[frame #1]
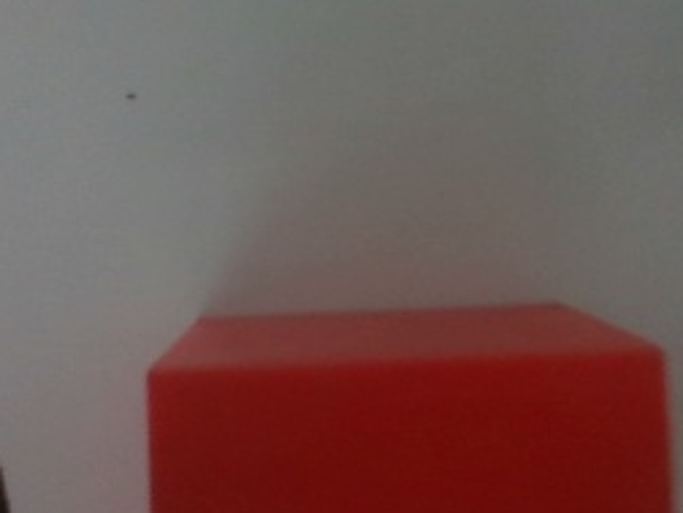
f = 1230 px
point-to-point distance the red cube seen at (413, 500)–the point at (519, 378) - 20 millimeters
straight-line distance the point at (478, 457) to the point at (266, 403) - 27 millimeters
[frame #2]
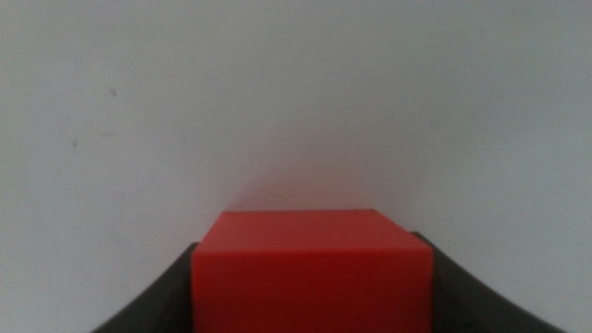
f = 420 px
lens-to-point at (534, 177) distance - 157 millimeters
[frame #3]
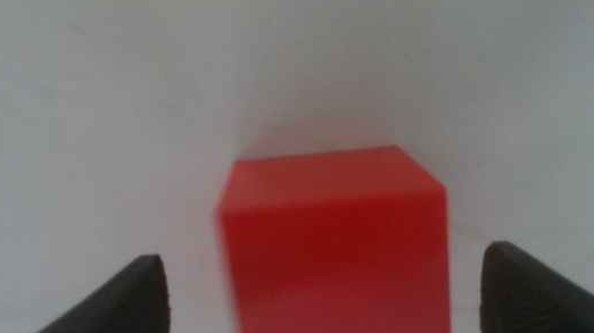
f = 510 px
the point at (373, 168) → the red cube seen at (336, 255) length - 33 millimeters
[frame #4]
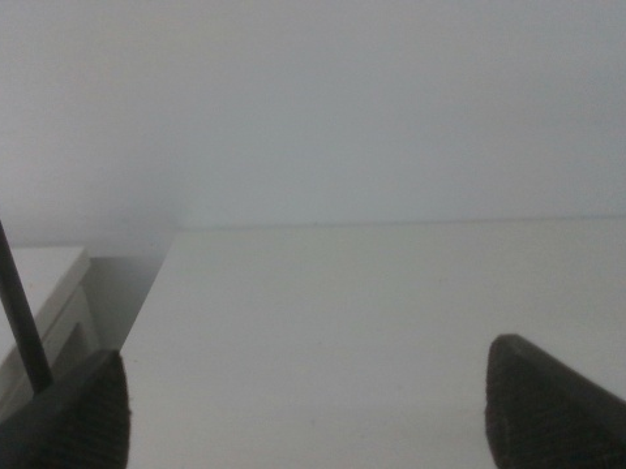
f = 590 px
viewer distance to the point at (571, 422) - 89 millimeters
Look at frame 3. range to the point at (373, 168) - 144 millimeters
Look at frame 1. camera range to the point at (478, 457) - 152 millimeters
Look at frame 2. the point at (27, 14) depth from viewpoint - 130 millimeters
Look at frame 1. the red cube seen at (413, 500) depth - 151 millimeters
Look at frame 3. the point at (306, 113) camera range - 161 millimeters
